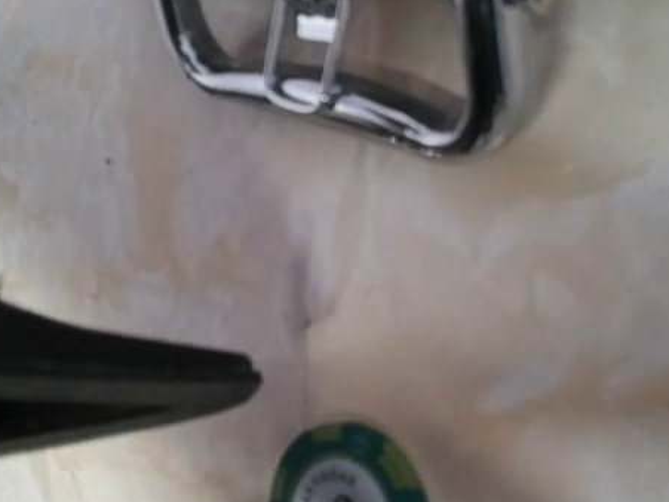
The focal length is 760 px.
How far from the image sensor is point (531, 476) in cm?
12.1

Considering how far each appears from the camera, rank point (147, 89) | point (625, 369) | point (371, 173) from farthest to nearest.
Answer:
point (147, 89) > point (371, 173) > point (625, 369)

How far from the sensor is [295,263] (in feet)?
0.539

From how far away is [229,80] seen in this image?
0.169 metres

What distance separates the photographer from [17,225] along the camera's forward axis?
26.7 cm

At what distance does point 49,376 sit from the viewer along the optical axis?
119 millimetres

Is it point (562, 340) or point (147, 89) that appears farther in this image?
point (147, 89)

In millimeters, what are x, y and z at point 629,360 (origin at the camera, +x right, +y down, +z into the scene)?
(46, 17, 112)

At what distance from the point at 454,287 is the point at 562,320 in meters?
0.022

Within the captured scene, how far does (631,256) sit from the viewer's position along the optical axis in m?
0.113

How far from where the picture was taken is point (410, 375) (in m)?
0.140

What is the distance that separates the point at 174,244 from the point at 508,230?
0.098 m

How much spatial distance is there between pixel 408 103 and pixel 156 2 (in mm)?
76

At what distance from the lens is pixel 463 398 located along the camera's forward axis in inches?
5.19

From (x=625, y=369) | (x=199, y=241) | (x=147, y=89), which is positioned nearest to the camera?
(x=625, y=369)

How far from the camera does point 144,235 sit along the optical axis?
0.206 meters

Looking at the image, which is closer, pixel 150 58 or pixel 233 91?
pixel 233 91

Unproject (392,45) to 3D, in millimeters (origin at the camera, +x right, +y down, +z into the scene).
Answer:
(12, -42, 151)

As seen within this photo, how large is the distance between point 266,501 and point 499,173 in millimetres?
88

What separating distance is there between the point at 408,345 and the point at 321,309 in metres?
0.024

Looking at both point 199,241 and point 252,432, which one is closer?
point 252,432

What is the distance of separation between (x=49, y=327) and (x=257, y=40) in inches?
3.63

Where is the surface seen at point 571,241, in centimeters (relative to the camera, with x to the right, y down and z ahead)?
(3.9, -0.2, 12.1)
